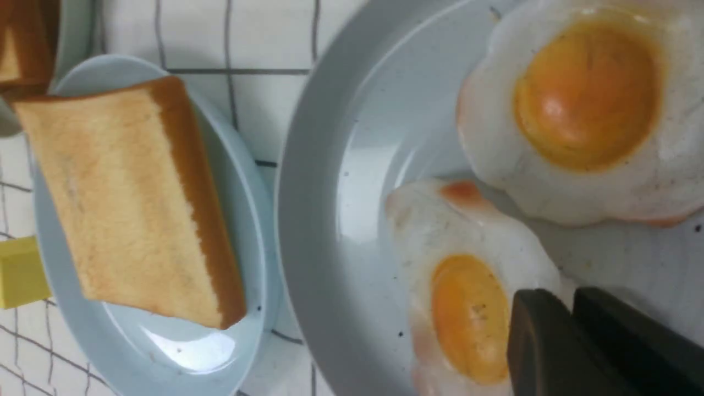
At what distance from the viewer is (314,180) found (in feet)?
0.668

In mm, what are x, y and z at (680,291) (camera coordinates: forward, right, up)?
(147, 93, -25)

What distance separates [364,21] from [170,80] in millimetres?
91

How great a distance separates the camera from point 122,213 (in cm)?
24.6

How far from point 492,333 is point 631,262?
4.8 cm

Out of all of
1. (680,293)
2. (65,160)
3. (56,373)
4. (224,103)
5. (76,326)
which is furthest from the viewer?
(56,373)

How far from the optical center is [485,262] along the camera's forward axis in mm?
145

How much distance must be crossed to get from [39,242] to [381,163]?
243 mm

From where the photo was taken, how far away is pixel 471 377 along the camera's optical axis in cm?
15.7

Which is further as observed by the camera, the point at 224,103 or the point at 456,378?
the point at 224,103

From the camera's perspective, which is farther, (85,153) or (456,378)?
(85,153)

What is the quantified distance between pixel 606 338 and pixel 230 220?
189mm

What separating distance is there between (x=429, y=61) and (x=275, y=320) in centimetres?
13.9

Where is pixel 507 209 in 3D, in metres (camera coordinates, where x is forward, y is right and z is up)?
(0.167, 0.049, -0.001)

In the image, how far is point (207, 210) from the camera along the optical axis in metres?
0.226

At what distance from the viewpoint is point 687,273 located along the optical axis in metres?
0.145

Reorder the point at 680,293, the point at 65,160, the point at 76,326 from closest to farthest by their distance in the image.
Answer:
the point at 680,293, the point at 65,160, the point at 76,326

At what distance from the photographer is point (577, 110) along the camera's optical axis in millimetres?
144

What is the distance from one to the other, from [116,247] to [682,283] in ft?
0.819

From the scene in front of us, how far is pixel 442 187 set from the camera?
0.158m

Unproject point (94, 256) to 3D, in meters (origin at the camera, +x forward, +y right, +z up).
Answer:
(0.276, -0.147, -0.027)

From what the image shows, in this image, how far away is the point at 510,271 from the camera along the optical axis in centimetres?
13.6

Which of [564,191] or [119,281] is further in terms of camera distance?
[119,281]
